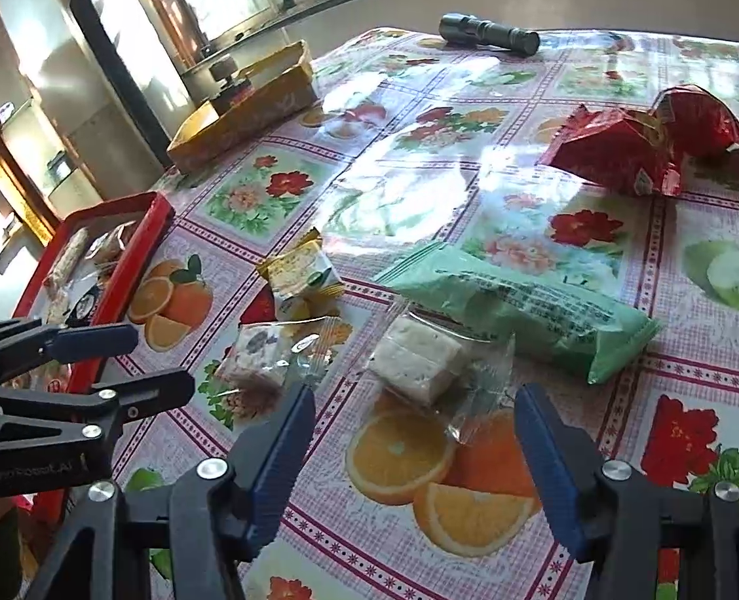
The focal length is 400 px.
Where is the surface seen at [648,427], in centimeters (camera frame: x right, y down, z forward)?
(10.6, 5.1, 12.3)

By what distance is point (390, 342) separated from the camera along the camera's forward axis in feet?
0.586

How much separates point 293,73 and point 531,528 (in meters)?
0.428

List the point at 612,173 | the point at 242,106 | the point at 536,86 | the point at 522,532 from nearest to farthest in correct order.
1. the point at 522,532
2. the point at 612,173
3. the point at 536,86
4. the point at 242,106

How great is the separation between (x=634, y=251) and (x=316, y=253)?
18.5cm

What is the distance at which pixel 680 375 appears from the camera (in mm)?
128

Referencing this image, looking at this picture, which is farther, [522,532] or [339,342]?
[339,342]

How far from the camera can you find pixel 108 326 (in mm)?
198

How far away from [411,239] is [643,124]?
0.158 m

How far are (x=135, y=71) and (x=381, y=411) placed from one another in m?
2.059

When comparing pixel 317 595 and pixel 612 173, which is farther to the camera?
pixel 612 173

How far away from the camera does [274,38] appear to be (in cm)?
141.1

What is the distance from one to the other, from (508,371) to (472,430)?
0.094 ft

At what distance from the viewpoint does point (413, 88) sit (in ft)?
1.294

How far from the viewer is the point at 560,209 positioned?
0.709 ft

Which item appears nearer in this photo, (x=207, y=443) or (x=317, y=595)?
(x=317, y=595)

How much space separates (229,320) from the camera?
26.7cm

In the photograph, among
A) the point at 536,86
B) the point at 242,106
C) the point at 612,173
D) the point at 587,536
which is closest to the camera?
the point at 587,536

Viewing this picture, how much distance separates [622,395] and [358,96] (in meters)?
0.386

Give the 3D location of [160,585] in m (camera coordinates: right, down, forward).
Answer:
(-0.117, 0.151, 0.154)

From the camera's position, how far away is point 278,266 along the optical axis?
25.8cm

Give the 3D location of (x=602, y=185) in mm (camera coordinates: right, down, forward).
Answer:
(138, -69, 205)

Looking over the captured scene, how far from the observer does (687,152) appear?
0.624 feet
